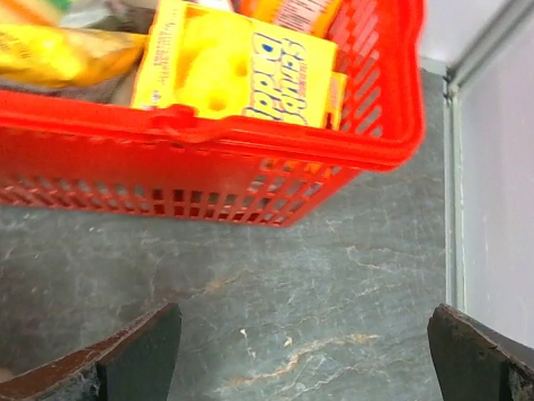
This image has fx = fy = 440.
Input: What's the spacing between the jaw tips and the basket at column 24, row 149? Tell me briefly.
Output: Measured at the fingertips, my distance to the basket at column 24, row 149 is 250 millimetres.
